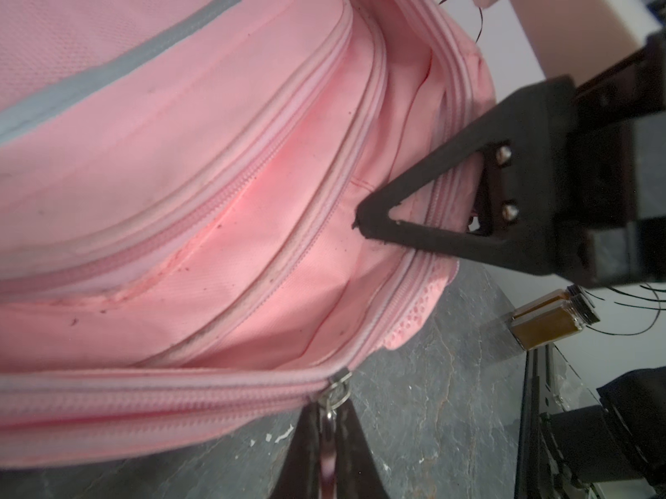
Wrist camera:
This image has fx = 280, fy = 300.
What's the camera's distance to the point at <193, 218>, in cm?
9.4 centimeters
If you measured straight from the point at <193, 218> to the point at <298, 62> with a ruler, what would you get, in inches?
3.3 inches
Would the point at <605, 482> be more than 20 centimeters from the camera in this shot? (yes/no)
yes
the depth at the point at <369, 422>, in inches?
7.8 inches
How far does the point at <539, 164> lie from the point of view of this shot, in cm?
10.3 centimeters
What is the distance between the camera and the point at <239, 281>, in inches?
4.0 inches
